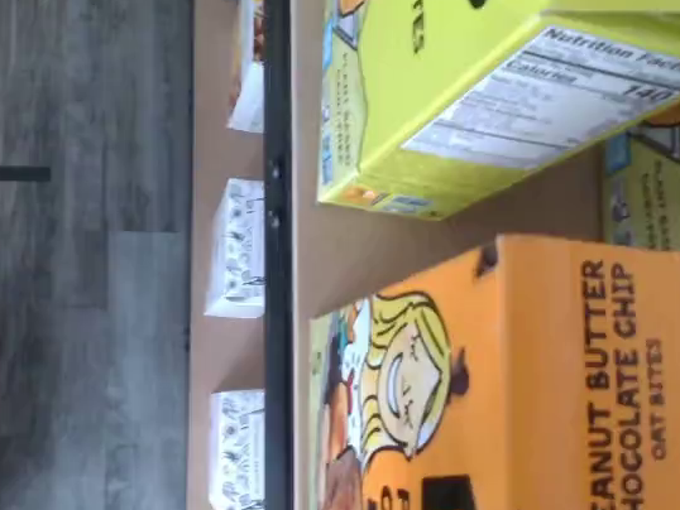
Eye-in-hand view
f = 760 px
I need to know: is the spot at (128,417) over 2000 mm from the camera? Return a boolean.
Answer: False
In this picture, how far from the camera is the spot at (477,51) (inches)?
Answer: Its depth is about 6.5 in.
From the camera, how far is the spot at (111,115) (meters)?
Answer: I'd say 0.998 m.
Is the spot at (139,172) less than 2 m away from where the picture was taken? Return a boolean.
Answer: True
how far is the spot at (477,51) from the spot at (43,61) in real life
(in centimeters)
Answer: 94.4 cm
